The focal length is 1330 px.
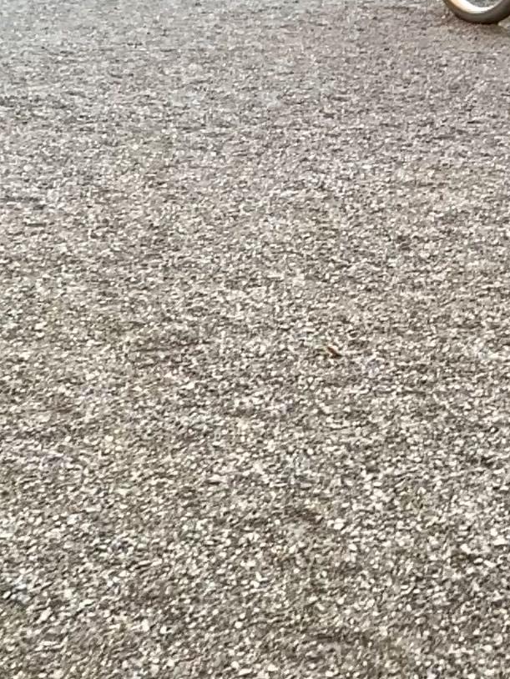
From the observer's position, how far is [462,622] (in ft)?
9.16

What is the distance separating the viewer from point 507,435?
11.8ft

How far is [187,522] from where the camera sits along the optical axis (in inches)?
127

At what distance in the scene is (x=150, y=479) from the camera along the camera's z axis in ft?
11.3

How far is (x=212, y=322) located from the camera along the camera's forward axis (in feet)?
14.6

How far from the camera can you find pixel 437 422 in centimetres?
368

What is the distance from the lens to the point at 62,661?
2.74m

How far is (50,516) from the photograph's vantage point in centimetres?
329

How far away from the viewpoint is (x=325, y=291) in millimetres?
4672
